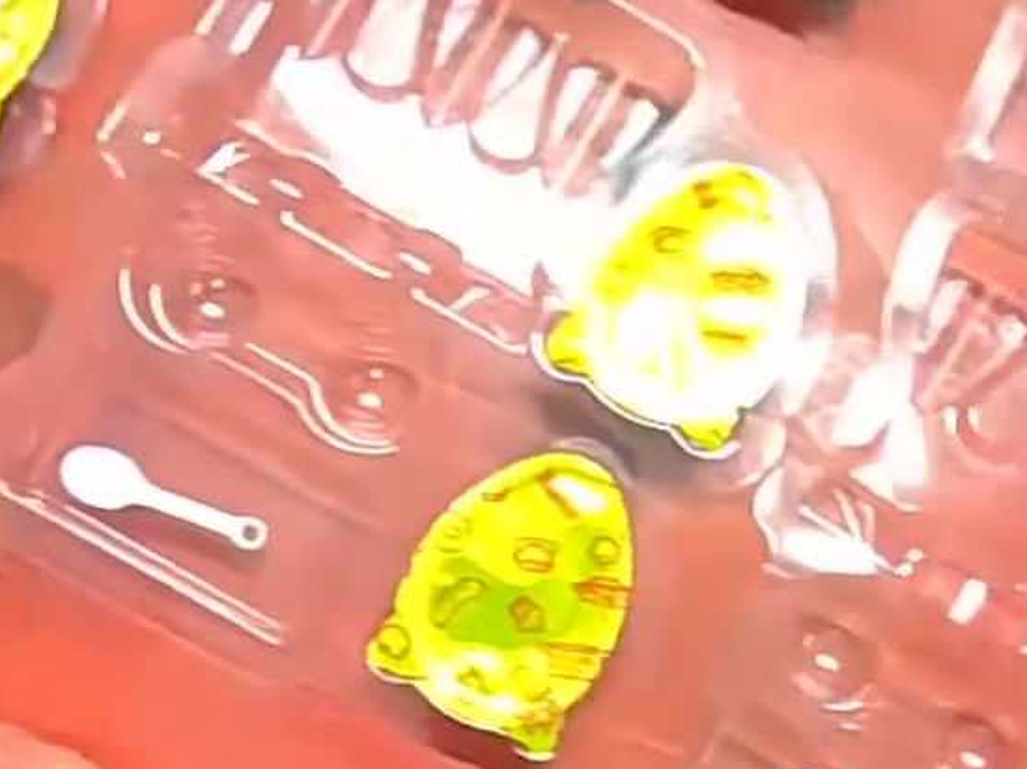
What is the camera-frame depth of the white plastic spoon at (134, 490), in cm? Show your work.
Edges: (56, 467), (268, 528)
Real size parallel to the image plane ≈ 4.1 cm
Size in the image = √((268 − 56)² + (528 − 467)²) = 221 px
Focal length ≈ 1290 px
Distance from the camera = focal length × real size ÷ size in the image = 1290 × 4.1 ÷ 221 = 23.9 cm
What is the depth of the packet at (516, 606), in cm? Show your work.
Edges: (588, 455), (451, 723)
Real size parallel to the image plane ≈ 5.7 cm
Size in the image = √((588 − 451)² + (723 − 455)²) = 301 px
Distance from the camera = focal length × real size ÷ size in the image = 1290 × 5.7 ÷ 301 = 24.4 cm
